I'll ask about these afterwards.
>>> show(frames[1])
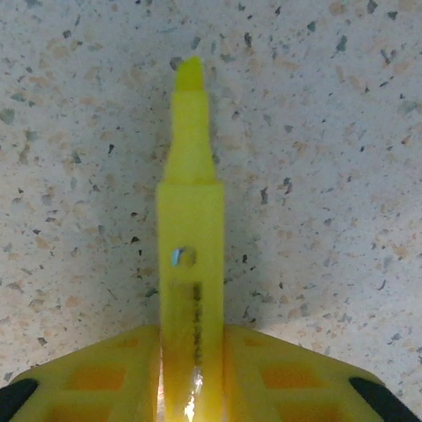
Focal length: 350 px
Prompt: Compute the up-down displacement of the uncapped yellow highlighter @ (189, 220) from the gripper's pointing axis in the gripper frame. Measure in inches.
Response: up: 1.5

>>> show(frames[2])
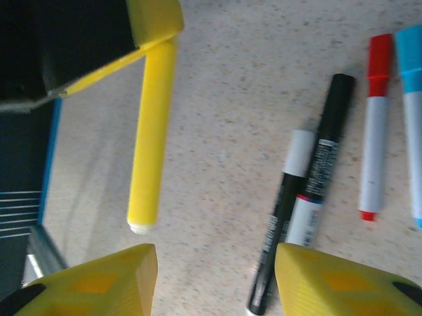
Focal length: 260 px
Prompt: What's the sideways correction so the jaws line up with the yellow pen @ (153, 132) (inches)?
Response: left: 1.2

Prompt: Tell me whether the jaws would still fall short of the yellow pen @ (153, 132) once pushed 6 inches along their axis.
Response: No

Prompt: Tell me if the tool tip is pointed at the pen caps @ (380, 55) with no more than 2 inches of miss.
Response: No

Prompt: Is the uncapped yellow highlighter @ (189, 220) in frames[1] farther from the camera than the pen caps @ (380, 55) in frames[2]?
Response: No

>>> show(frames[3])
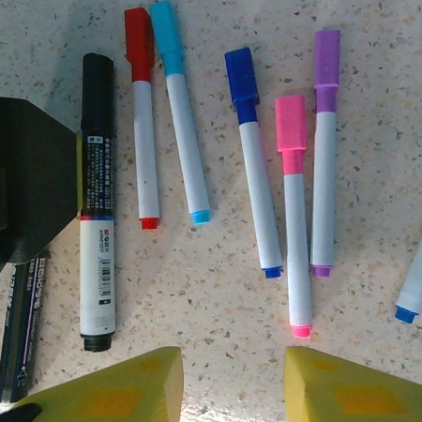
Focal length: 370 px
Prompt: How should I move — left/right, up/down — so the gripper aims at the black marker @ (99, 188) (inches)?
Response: left: 2.5, up: 0.5

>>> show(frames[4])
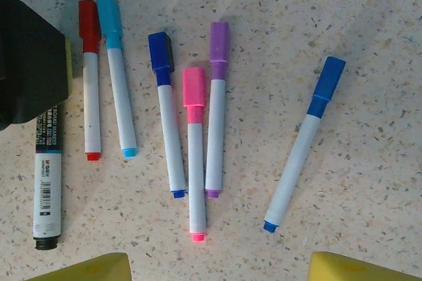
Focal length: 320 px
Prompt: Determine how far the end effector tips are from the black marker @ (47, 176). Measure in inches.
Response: 6.4

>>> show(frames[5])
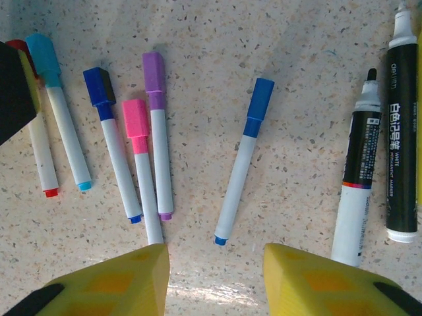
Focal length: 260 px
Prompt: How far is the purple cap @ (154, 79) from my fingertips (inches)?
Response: 4.5

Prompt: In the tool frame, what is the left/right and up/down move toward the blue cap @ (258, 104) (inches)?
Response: right: 1.0, up: 1.3

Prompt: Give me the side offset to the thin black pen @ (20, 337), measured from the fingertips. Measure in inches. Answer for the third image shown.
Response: left: 4.2

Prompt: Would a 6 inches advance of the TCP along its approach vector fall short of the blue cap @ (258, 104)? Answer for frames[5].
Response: No

